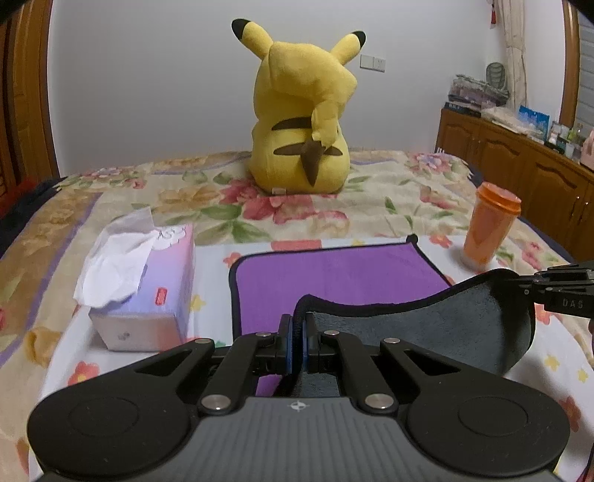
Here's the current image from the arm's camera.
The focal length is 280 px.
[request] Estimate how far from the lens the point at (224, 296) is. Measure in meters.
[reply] 0.310 m.
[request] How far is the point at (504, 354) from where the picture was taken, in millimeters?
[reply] 188 mm.
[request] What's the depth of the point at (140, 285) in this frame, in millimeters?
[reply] 224 mm.
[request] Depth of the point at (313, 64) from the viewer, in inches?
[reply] 17.5 in.
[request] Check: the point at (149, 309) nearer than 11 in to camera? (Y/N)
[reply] Y.
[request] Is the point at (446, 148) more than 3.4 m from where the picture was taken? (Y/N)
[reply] N.
